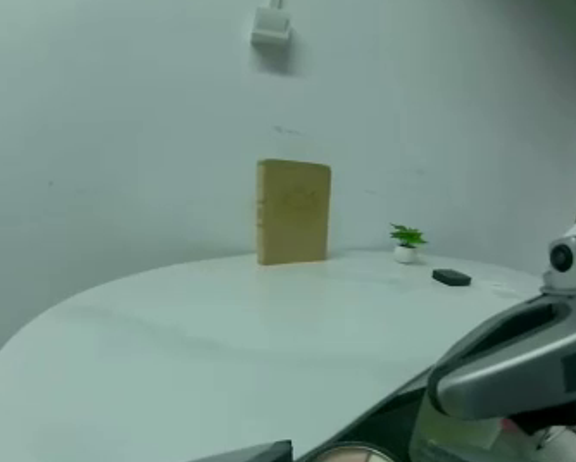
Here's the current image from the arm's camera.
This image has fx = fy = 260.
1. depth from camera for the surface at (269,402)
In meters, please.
0.175 m
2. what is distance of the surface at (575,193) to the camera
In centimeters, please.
109.3 cm
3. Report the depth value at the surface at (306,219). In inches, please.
24.1 in
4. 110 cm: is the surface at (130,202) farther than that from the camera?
no
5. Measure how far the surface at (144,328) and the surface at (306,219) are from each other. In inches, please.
15.9 in
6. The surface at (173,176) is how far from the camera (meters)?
0.662 m
